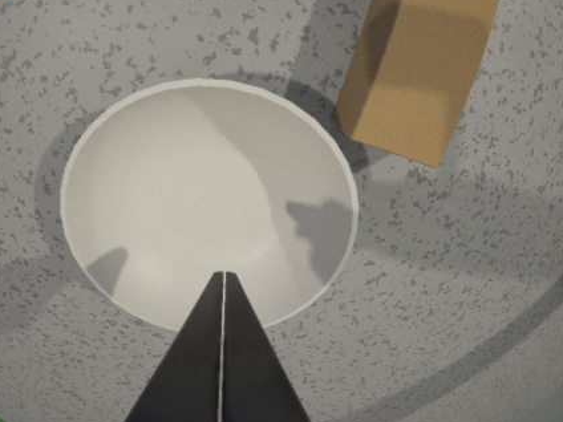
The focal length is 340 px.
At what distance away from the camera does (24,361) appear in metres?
0.273

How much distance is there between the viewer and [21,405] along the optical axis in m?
0.329

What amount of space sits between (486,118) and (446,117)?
72 mm

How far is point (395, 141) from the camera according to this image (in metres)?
0.156

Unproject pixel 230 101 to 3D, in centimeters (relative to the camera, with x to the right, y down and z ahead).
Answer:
(-2.3, -5.0, 14.9)

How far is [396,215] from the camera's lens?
223 mm

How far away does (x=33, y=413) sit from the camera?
0.340m

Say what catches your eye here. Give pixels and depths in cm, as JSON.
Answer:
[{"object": "box", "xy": [416, 57], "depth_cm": 13.6}, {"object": "bowl", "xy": [209, 201], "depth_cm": 19.5}]

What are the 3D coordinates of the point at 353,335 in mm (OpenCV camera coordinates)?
(64, 108, 283)

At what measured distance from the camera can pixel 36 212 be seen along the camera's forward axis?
18.8 centimetres

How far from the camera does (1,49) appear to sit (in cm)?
13.3

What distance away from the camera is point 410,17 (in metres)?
0.127
